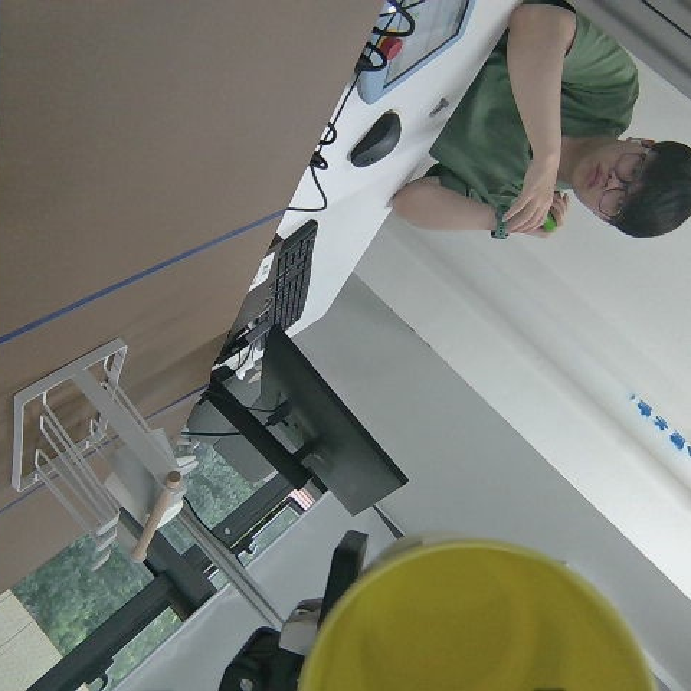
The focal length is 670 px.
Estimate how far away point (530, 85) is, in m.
1.207
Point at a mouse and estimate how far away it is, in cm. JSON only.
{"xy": [382, 137], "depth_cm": 111.0}
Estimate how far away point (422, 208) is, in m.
1.475
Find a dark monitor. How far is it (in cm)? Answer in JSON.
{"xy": [334, 452], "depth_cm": 116.3}
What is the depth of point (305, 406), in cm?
113.9
